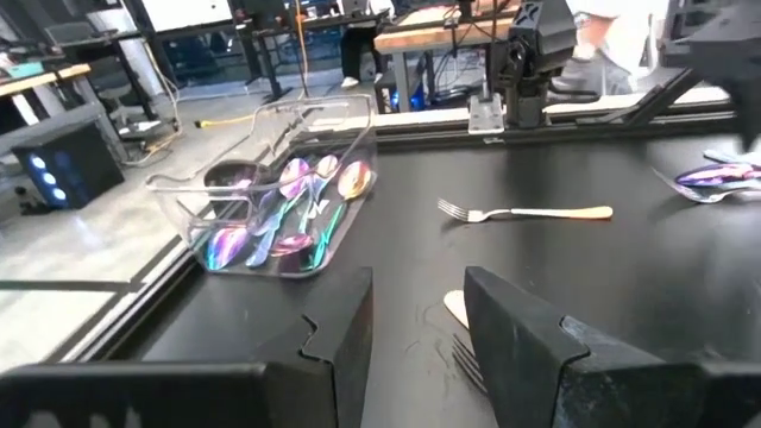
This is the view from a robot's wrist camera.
so is the dark fork left of the tool tip or what
(yes/no)
Answer:
No.
Where is the iridescent spoon at column 270, row 226 left-right relative to the gripper fingers, and how far in mm?
Answer:
left by 119
How far from the camera would you say the dark fork is in mm?
Answer:
268
What advance is still needed to bring the fingertips level with the iridescent spoon at column 270, row 226 in mm?
Answer:
242
